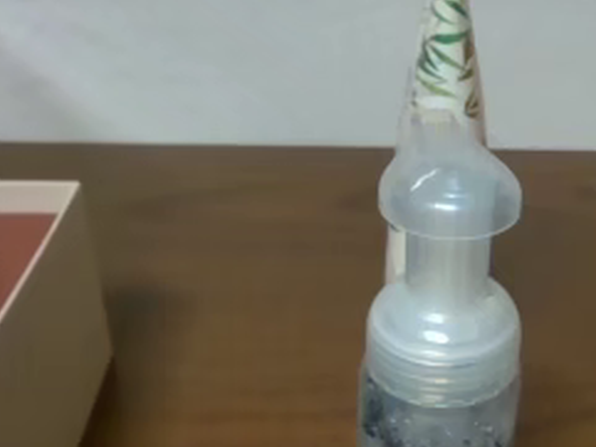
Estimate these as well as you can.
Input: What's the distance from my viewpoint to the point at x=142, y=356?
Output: 405 mm
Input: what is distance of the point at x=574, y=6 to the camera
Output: 550 mm
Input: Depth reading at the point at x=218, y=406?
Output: 370 mm
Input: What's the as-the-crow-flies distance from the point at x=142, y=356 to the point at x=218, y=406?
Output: 55 mm
